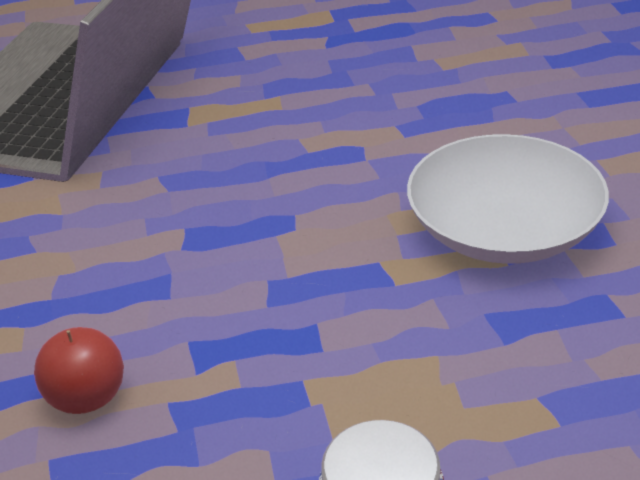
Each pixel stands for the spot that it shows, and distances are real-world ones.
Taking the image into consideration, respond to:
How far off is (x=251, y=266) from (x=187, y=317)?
8.2 cm

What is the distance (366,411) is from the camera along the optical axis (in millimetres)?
783

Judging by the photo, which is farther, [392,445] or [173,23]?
[173,23]

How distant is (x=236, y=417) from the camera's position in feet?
2.578

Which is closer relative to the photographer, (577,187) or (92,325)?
(92,325)

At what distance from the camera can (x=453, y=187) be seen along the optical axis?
975mm

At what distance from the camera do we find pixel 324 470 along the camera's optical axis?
598mm

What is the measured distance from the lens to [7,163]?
1056mm

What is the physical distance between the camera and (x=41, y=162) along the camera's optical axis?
105.4 centimetres

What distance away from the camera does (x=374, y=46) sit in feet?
4.036

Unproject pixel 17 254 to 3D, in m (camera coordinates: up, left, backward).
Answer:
(-0.013, 0.280, -0.957)

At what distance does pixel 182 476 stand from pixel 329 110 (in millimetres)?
502

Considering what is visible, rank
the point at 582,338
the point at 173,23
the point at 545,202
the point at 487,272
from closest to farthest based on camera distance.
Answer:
the point at 582,338 < the point at 487,272 < the point at 545,202 < the point at 173,23

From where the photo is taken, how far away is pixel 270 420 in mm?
781

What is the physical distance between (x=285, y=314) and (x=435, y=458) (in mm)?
296

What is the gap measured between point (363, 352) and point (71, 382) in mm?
229

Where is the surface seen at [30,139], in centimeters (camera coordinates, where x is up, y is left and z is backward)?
(10.6, 30.5, -109.0)
